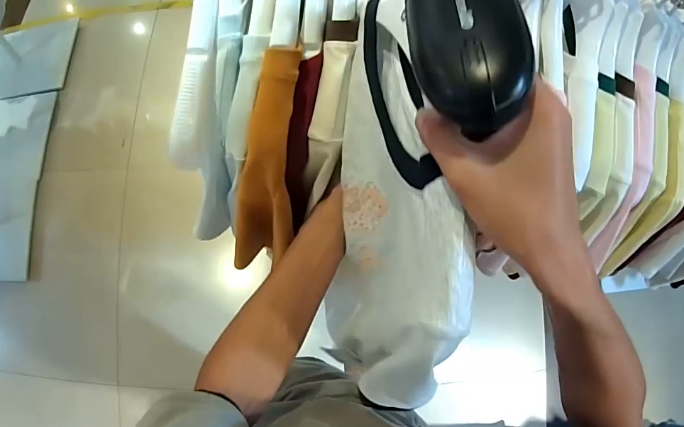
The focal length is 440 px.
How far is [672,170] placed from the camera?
0.400m

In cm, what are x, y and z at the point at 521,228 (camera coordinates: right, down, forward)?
(9.3, 0.7, 21.1)

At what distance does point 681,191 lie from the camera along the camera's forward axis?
0.400 m

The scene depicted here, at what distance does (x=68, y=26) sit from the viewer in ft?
5.825

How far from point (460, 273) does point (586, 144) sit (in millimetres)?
257

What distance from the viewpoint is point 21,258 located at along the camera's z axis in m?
1.423

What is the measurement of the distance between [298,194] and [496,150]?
263 millimetres

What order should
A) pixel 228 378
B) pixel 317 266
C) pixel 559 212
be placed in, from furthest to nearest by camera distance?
pixel 317 266 > pixel 228 378 > pixel 559 212

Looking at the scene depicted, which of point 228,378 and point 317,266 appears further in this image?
point 317,266

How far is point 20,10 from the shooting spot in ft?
6.092

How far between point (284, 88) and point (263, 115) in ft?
0.095

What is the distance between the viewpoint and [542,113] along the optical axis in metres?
0.203

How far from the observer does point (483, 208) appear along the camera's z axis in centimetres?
21.6

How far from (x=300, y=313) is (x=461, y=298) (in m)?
0.223

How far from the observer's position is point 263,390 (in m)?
0.395

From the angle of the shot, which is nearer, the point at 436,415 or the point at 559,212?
the point at 559,212

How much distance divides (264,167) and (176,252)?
129.8cm

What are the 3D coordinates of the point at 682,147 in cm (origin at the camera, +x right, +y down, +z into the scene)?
(40.0, -8.3, 39.2)

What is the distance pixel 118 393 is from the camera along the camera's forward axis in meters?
1.383

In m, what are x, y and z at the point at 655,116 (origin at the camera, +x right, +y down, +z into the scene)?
(0.357, -0.115, 0.393)

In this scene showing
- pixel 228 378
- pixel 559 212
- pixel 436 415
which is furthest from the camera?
pixel 436 415

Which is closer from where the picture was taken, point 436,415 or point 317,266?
point 317,266

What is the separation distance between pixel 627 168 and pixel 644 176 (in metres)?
0.037
